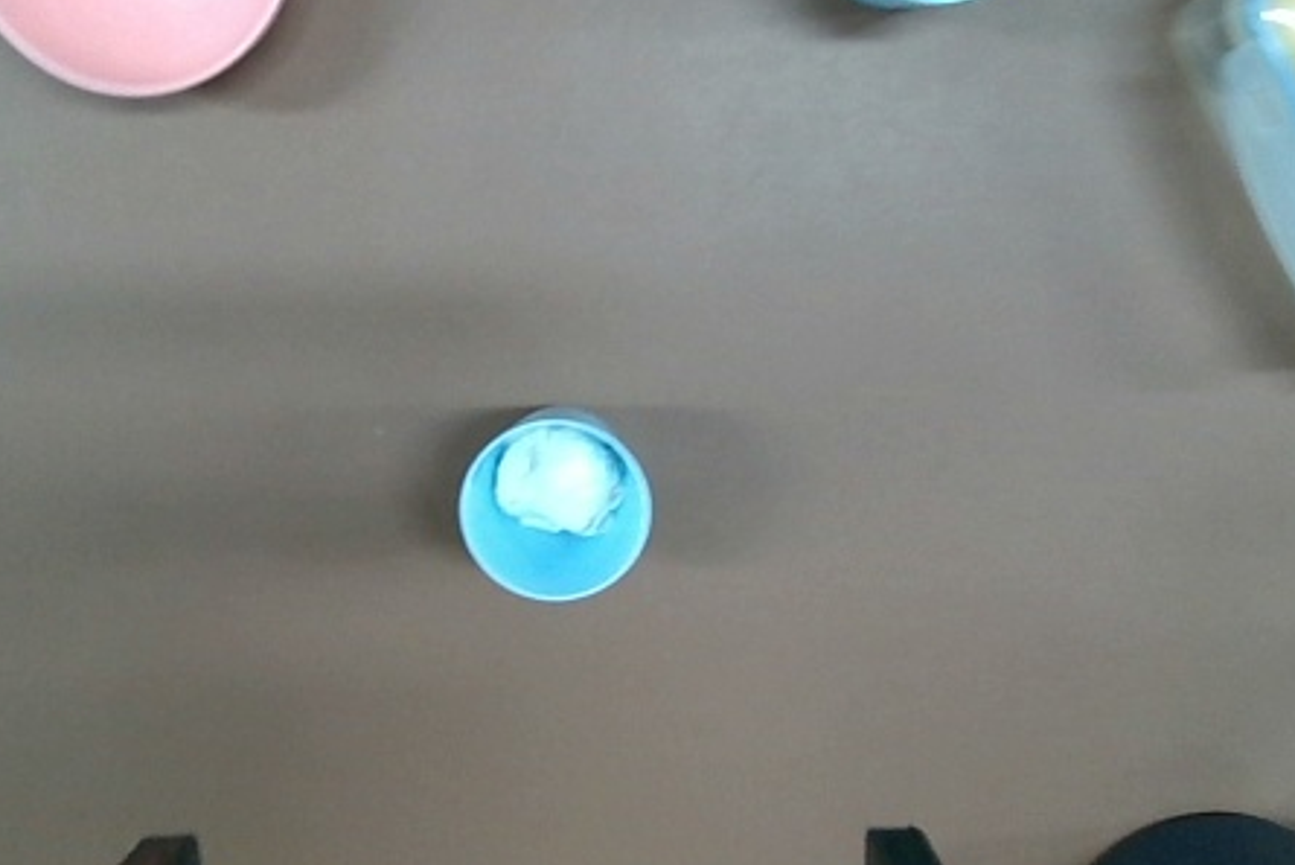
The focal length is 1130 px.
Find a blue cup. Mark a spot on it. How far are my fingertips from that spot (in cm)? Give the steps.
Where the fingertips would meet: at (538, 846), depth ≈ 16.4 cm
Blue cup: at (542, 563), depth ≈ 51.1 cm
Forward = object depth − fingertip depth = 51.1 − 16.4 = 34.7 cm
Right of the fingertips ≈ -2.1 cm
Down from the fingertips ≈ -0.2 cm
Straight-line distance = √(forward² + right² + down²) = √(34.7² + (-2.1)² + (-0.2)²) = 34.8 cm
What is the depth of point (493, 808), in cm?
57.6
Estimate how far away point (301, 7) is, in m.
0.49
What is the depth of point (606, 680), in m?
0.56
